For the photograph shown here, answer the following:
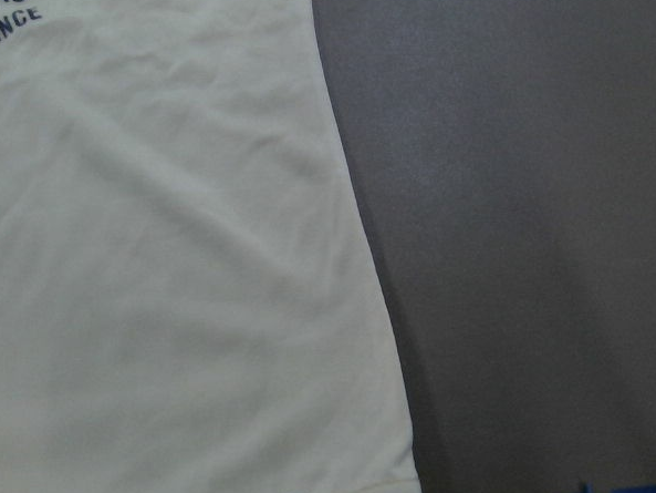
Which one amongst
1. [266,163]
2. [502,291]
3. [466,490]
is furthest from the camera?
[266,163]

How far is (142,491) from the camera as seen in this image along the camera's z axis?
167 mm

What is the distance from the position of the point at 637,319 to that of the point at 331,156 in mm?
129

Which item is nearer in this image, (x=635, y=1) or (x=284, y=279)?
(x=284, y=279)

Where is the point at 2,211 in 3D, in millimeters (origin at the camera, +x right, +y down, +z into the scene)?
(-130, -14, 205)

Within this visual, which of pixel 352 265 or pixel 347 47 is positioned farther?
pixel 347 47

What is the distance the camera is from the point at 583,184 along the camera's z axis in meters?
0.200

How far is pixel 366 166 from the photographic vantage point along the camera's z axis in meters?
0.207

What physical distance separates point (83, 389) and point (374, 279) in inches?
4.32

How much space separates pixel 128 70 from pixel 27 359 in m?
0.127

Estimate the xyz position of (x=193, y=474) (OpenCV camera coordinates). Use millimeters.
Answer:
(-44, 75, 168)

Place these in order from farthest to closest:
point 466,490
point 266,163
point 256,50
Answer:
1. point 256,50
2. point 266,163
3. point 466,490

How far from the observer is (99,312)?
18.9 cm

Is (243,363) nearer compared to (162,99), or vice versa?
(243,363)

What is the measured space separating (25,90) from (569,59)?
237mm

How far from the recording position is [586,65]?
0.718 feet

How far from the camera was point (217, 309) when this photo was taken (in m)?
0.187

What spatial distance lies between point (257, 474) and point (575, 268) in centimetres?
13.4

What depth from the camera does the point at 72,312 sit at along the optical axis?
0.189 m

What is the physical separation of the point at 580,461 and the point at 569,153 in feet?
0.378

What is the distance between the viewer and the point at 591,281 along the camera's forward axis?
7.35 inches

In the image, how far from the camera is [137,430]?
17.4 cm

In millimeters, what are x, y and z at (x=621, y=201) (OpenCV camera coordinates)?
(113, -18, 197)
